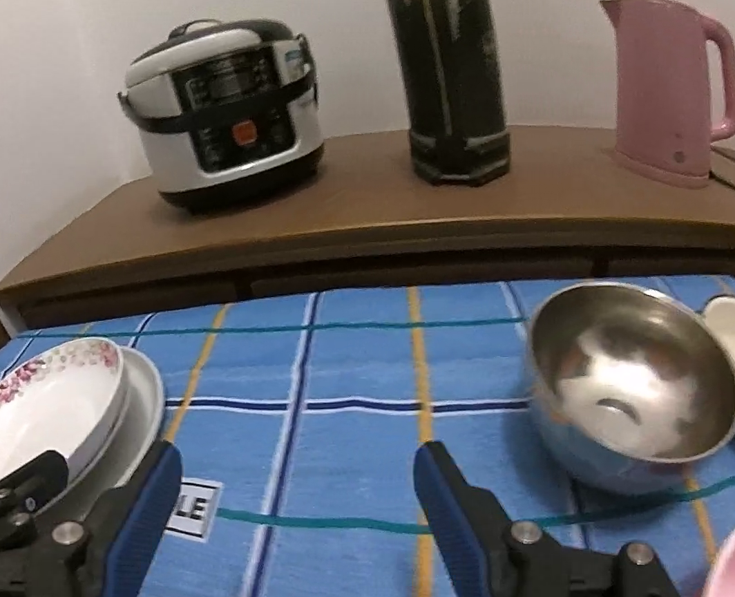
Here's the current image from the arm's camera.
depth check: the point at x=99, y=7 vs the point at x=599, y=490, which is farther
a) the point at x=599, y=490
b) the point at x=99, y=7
b
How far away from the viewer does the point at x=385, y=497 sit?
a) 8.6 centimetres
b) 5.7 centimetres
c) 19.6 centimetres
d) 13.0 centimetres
c
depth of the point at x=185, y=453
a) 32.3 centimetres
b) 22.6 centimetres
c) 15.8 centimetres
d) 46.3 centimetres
b
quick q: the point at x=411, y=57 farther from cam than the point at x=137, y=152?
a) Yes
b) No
b
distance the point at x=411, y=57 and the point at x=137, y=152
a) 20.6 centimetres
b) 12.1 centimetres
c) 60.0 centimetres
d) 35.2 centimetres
c
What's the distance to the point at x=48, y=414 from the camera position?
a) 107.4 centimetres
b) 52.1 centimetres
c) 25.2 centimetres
c
